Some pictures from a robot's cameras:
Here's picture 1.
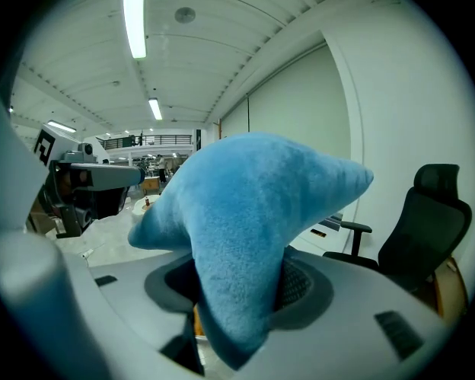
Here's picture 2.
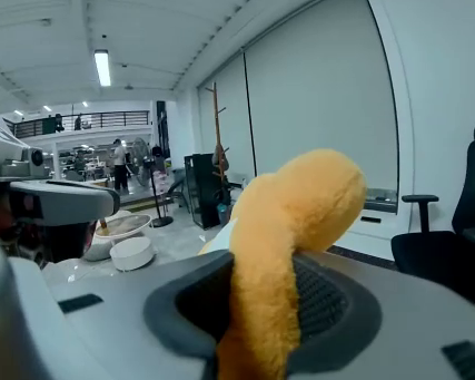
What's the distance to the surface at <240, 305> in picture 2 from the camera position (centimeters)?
Roughly 10 centimeters.
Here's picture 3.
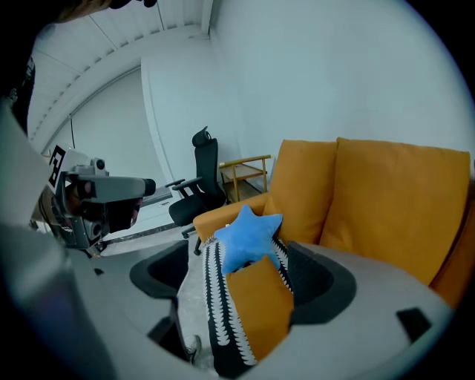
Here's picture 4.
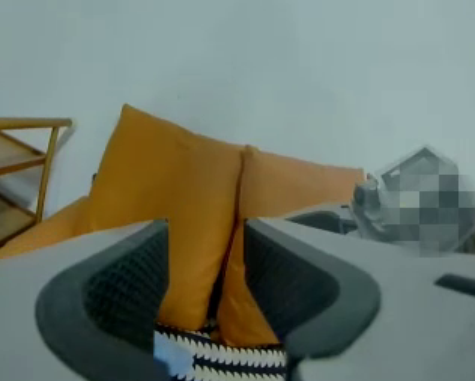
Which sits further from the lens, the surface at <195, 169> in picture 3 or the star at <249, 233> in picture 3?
I think the surface at <195, 169> in picture 3.
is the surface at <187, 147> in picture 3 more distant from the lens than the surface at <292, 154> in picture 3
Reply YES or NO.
YES
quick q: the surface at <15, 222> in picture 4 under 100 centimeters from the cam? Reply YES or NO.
YES
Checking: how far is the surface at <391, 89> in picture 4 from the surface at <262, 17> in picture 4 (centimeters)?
Just about 49 centimeters.
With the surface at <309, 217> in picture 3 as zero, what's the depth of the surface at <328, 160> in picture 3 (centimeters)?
My estimate is -6 centimeters.
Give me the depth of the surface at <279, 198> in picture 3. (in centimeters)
52 centimeters, roughly.
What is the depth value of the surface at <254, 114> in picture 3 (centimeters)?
Roughly 82 centimeters from the viewpoint.
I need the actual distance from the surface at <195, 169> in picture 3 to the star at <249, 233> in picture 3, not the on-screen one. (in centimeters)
Roughly 111 centimeters.
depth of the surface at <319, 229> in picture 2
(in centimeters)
Depth: 10 centimeters.
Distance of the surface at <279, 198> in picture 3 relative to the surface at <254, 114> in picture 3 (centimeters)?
About 74 centimeters apart.
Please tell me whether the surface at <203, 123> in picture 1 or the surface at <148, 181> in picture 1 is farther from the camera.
The surface at <203, 123> in picture 1, I'd say.
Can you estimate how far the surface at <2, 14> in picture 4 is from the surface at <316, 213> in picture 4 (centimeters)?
Approximately 111 centimeters.
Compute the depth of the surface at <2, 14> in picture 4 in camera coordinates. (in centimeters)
Somewhere near 38 centimeters.
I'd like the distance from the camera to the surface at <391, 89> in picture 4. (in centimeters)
Approximately 64 centimeters.
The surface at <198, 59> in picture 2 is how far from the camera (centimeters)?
That's 254 centimeters.
